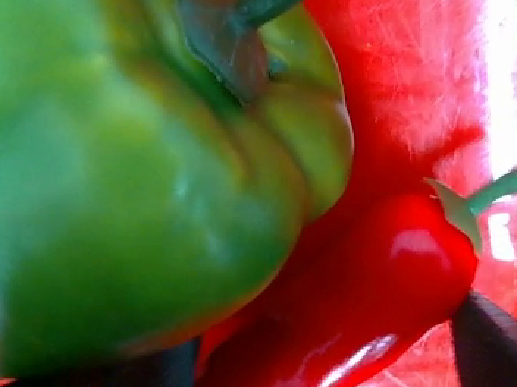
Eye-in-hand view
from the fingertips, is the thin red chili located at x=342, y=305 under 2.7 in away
yes
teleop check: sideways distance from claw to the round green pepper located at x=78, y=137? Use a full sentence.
Relative to the jaws, the side-to-side position of the round green pepper located at x=78, y=137 is 2.7 cm to the left.
